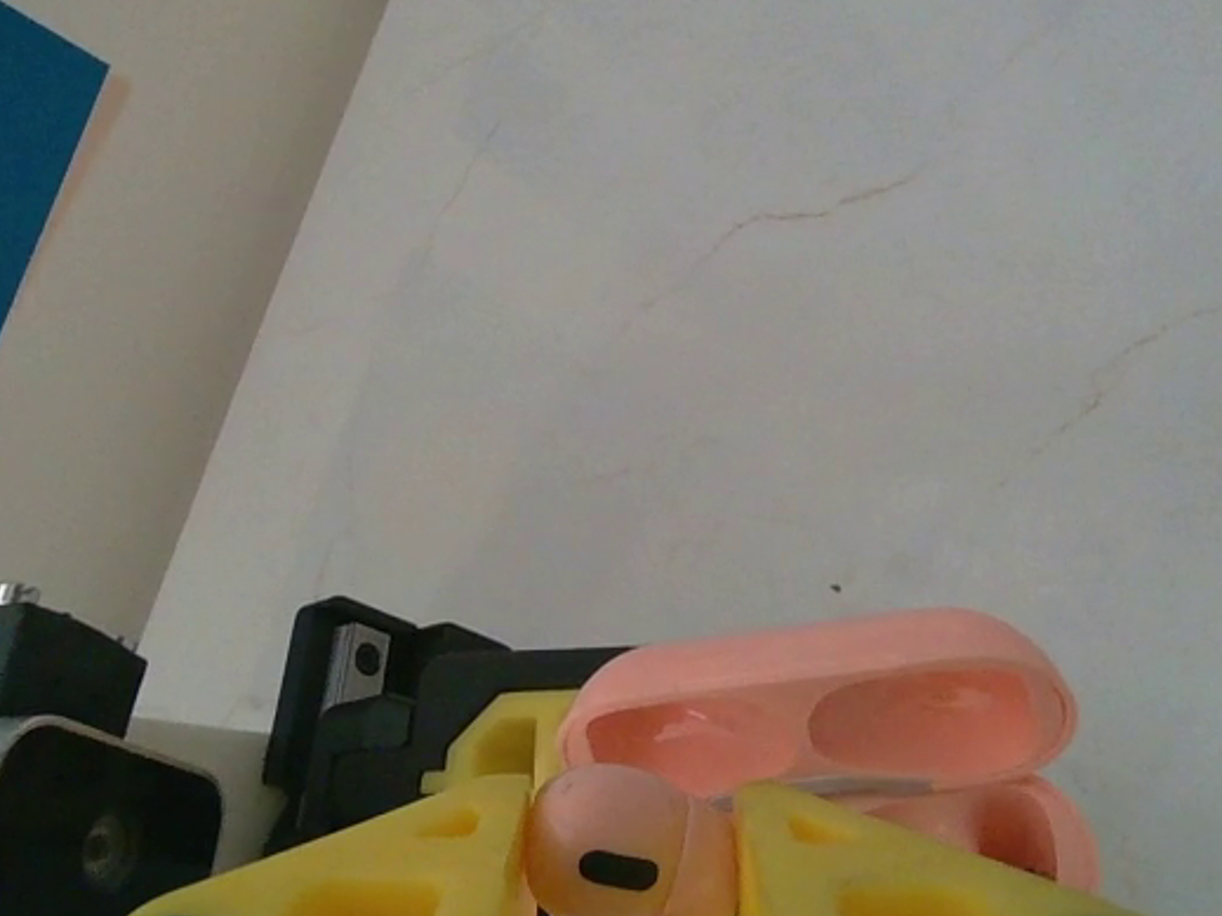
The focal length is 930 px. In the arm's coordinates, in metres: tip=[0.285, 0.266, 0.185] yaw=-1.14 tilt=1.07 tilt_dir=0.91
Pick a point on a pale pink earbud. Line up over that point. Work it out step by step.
Pale pink earbud: pixel (625, 853)
Spot straight below the gripper: (637, 825)
Gap right in the image ≈ 0.006 m
Gap up in the image ≈ -0.003 m
Image right, in the arm's axes = (cos(yaw), sin(yaw)) = (cos(-1.14), sin(-1.14)) = (0.418, -0.909)
Image up, in the arm's axes = (-sin(yaw), cos(yaw)) = (0.909, 0.418)
Move = gap right × image right + gap up × image up = 0.006 × (0.418, -0.909) + (-0.003) × (0.909, 0.418) = (0.000, -0.007) m
New position = tip + move = (0.285, 0.266) + (0.000, -0.007) = (0.285, 0.259) m
Length of the move = √(0.000² + (-0.007)²) = 0.007 m
Already lined up (within 0.02 m)? 0.007 < 0.02, so yes
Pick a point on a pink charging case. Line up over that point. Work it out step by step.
Pink charging case: pixel (924, 717)
Spot straight below the gripper: (637, 825)
Gap right in the image ≈ 0.020 m
Gap up in the image ≈ 0.013 m
Image right, in the arm's axes = (cos(yaw), sin(yaw)) = (cos(-1.14), sin(-1.14)) = (0.418, -0.909)
Image up, in the arm's axes = (-sin(yaw), cos(yaw)) = (0.909, 0.418)
Move = gap right × image right + gap up × image up = 0.020 × (0.418, -0.909) + 0.013 × (0.909, 0.418) = (0.020, -0.013) m
New position = tip + move = (0.285, 0.266) + (0.020, -0.013) = (0.305, 0.253) m
Length of the move = √(0.020² + (-0.013)²) = 0.024 m
Already lined up (within 0.02 m)? 0.024 ≥ 0.02, so no
